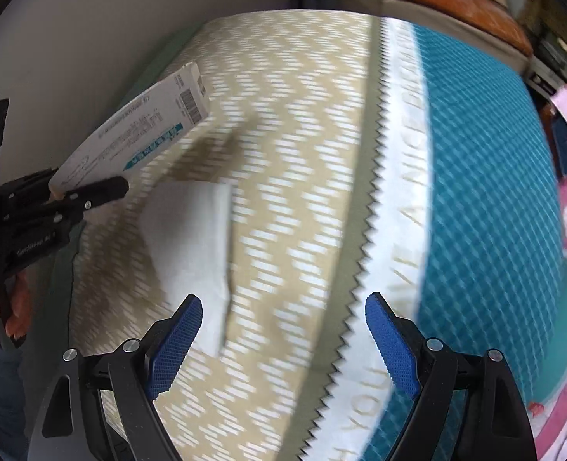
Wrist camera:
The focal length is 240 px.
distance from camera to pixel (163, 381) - 7 cm
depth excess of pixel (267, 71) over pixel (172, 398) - 6 cm
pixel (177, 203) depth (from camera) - 18 cm
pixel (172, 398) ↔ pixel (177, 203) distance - 16 cm
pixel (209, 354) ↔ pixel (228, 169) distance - 14 cm
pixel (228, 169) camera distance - 18 cm
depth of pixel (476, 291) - 13 cm
